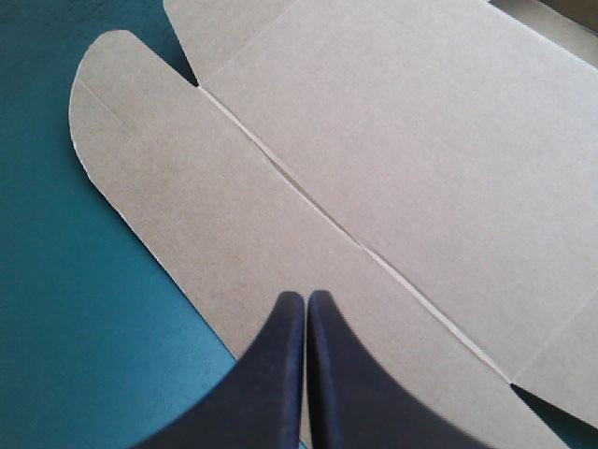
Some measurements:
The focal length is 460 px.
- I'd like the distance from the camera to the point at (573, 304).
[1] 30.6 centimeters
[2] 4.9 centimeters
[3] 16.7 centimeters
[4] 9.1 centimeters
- 1
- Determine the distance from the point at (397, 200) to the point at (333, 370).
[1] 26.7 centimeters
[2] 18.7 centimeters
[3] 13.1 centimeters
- 1
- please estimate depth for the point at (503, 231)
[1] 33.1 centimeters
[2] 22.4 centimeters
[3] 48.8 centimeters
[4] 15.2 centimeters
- 1
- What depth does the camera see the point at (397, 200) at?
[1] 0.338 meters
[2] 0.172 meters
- 1
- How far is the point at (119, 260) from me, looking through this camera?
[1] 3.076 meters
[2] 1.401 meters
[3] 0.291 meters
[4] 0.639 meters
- 3
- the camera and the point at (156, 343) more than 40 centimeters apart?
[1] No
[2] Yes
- 1
